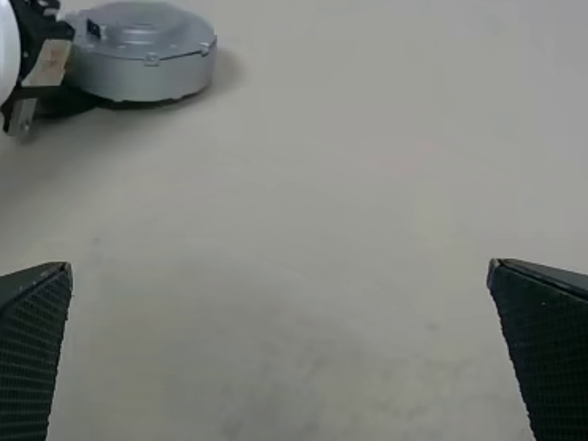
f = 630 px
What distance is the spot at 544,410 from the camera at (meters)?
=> 0.093 meters from the camera.
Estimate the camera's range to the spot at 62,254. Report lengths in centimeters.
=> Somewhere near 23.7 centimeters.
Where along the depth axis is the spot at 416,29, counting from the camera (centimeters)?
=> Depth: 39.9 centimeters.
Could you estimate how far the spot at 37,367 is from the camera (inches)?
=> Roughly 3.3 inches from the viewpoint.
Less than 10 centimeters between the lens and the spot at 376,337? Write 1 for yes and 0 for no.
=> 0
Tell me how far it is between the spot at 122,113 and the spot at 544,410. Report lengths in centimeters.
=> It comes to 27.0 centimeters.
